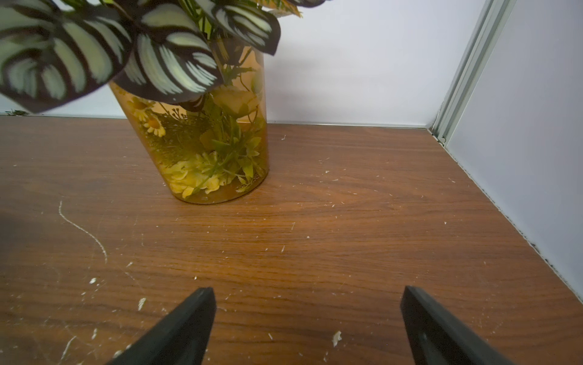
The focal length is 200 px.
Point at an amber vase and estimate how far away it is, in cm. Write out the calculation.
Pixel: (203, 138)
Opposite edges: (147, 150), (265, 105)
Span in the image = √((265 - 147)² + (150 - 105)²) = 126 px
True span ≈ 14.1 cm
Depth = focal length · true span / span in the image = 200 · 14.1 / 126 = 22.4 cm
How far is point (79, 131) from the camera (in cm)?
43.7
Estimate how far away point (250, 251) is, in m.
0.217
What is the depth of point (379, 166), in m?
0.339
